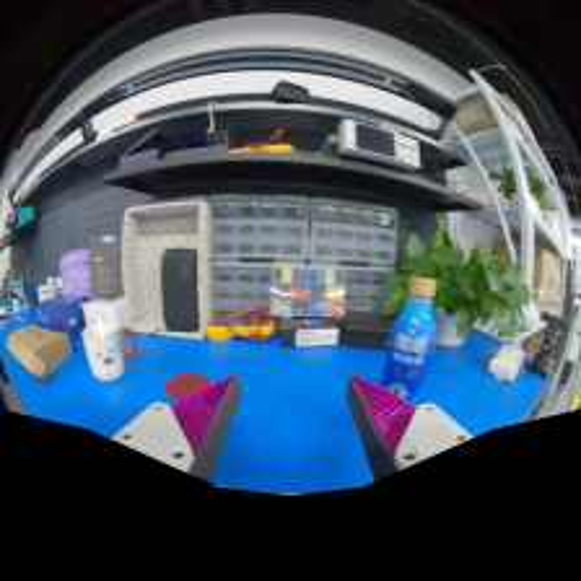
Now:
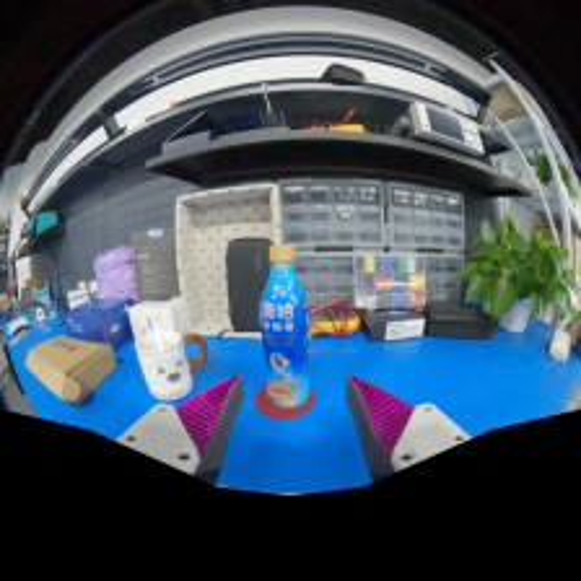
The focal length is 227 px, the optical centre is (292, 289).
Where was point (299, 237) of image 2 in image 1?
[226, 248]
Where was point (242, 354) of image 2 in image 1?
[168, 349]
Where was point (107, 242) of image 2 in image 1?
[72, 242]
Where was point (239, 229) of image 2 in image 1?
[175, 240]
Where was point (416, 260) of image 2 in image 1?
[335, 273]
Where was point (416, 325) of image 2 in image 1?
[329, 334]
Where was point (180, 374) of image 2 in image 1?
[112, 359]
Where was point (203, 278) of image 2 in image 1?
[144, 282]
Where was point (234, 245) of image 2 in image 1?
[167, 254]
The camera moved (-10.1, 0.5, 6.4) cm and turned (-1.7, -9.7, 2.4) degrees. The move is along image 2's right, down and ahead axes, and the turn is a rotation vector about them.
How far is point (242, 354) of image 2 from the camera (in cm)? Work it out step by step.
In image 1: (168, 349)
Lens distortion: too large to triangulate
Depth: about 44.8 cm
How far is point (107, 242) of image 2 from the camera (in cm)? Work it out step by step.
In image 1: (72, 242)
Lens distortion: too large to triangulate
Depth: about 77.9 cm
